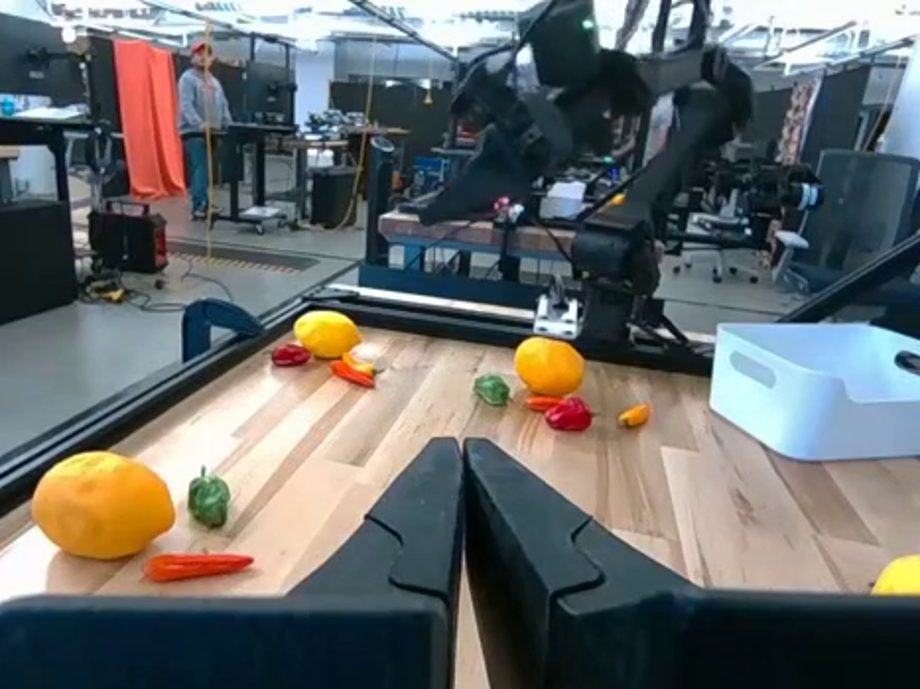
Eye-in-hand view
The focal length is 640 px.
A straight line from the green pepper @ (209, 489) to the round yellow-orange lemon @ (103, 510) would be 2.8 inches long.
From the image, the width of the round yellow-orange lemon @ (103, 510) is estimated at 2.6 inches.
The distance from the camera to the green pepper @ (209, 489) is 15.6 inches.
